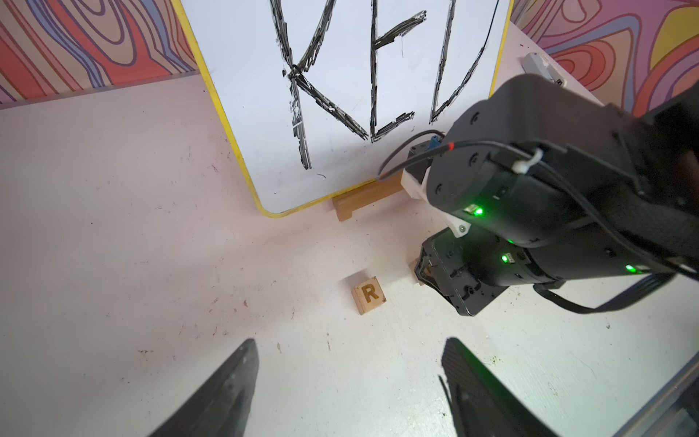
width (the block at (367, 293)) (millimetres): 34
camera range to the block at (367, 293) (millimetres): 294
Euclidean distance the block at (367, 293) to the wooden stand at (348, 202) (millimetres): 109
